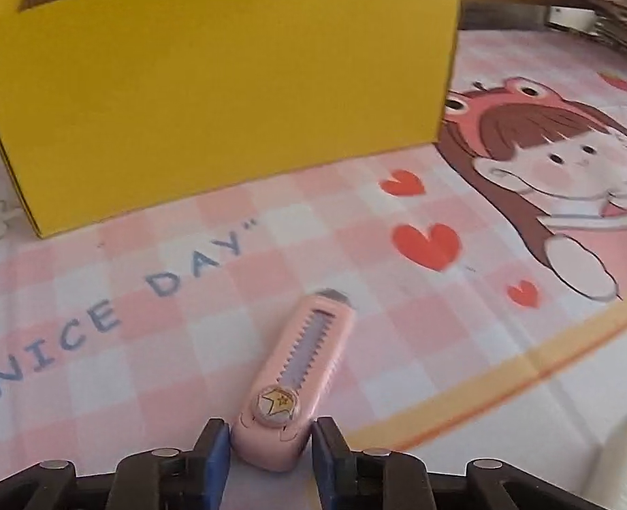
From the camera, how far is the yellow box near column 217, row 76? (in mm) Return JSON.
{"value_mm": 219}
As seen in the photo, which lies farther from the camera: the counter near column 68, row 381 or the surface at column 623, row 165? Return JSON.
{"value": "surface at column 623, row 165"}
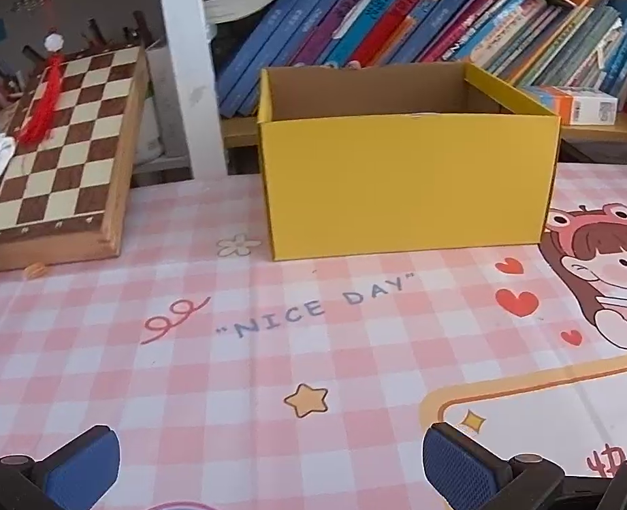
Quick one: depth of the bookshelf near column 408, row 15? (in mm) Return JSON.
{"value_mm": 574}
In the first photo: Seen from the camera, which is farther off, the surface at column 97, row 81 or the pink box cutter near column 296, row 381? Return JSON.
{"value": "surface at column 97, row 81"}
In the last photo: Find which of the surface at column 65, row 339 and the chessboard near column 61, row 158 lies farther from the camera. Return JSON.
{"value": "chessboard near column 61, row 158"}
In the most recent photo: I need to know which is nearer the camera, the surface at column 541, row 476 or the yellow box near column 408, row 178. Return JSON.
{"value": "surface at column 541, row 476"}
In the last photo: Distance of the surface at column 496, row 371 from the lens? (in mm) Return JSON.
{"value_mm": 300}
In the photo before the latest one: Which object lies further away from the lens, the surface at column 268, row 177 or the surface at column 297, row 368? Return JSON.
{"value": "surface at column 268, row 177"}
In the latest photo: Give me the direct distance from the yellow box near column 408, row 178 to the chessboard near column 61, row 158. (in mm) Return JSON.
{"value_mm": 324}
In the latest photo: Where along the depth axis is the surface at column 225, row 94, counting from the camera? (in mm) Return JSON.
{"value_mm": 612}
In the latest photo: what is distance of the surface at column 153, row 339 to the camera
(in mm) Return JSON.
{"value_mm": 341}
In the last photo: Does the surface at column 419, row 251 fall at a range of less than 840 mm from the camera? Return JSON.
{"value": true}
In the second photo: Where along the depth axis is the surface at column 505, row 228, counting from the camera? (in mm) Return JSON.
{"value_mm": 413}
